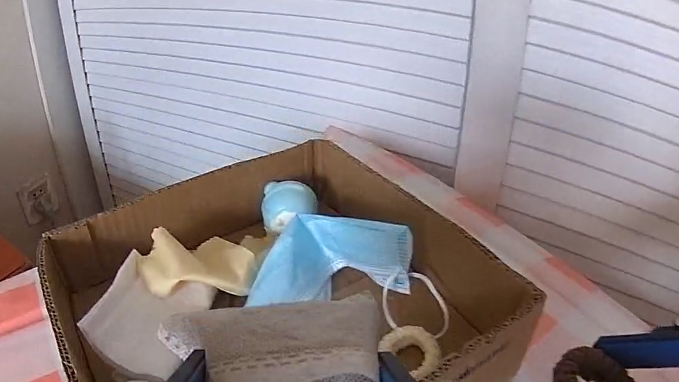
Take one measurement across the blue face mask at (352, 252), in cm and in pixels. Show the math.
Actual size ≈ 10.0 cm
Edges: (264, 261), (412, 247)
Size in the image = sqrt((412 - 264)^2 + (261 - 247)^2) = 149 px
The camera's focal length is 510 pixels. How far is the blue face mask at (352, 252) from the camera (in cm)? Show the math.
Depth = focal length * actual size / size in the image = 510 * 10.0 / 149 = 34.2 cm
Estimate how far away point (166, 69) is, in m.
0.75
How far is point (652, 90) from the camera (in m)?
0.34
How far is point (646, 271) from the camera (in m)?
0.43
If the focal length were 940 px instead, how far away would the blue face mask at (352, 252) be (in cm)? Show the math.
Depth = focal length * actual size / size in the image = 940 * 10.0 / 149 = 63.1 cm
